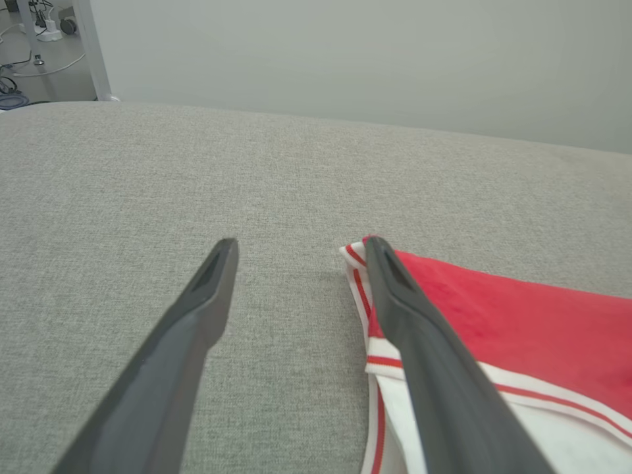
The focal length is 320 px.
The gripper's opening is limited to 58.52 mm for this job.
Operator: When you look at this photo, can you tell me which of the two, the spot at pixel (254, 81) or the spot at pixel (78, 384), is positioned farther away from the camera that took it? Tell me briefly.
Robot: It would be the spot at pixel (254, 81).
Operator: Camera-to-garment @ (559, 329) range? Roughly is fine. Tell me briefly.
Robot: Estimated at 21 centimetres.
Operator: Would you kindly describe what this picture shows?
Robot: Two dark gripper fingers reach over a grey fabric-like surface where a red and white cloth with red stripes lies at the lower right, in front of a pale wall or panel.
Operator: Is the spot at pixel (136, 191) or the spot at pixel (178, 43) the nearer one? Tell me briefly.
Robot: Pretty sure it's the spot at pixel (136, 191).
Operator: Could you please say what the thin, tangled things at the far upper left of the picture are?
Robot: Cables
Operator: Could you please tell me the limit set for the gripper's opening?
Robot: 58.52 mm
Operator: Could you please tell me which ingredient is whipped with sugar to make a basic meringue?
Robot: Egg whites
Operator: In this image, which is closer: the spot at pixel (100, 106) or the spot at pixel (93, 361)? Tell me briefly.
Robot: The spot at pixel (93, 361) is in front.
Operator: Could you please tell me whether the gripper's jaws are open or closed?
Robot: The gripper's jaws are open, with a clear gap between them.
